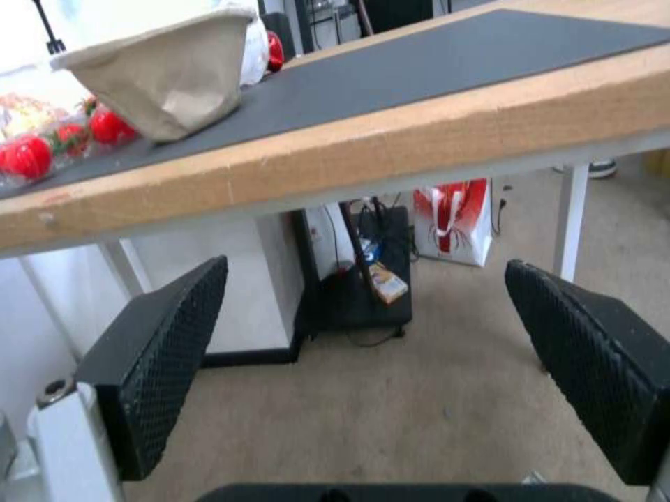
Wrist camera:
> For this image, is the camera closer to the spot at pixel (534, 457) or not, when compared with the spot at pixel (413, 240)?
yes
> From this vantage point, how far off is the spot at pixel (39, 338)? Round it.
117 cm or so.
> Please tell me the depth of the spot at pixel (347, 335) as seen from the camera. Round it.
That's 119 cm.
